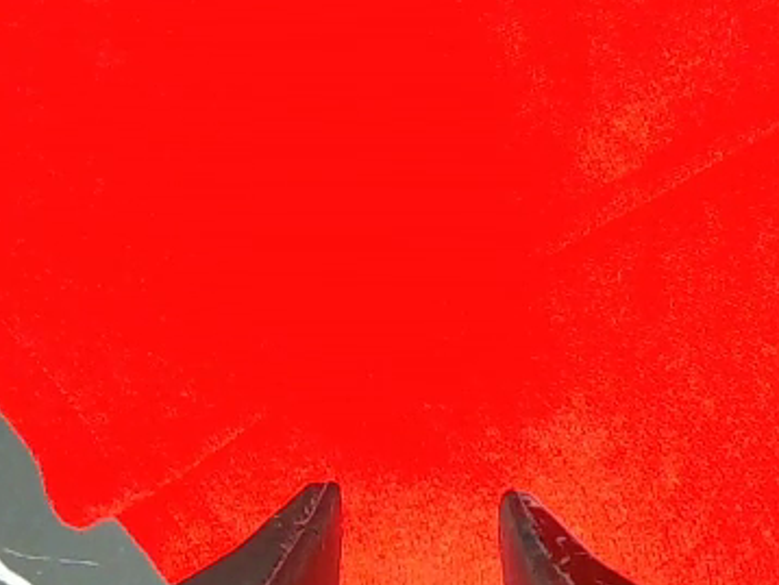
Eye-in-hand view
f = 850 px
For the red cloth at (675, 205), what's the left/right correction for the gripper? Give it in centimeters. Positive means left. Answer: -4.5
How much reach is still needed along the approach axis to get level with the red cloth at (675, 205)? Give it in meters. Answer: 0.041
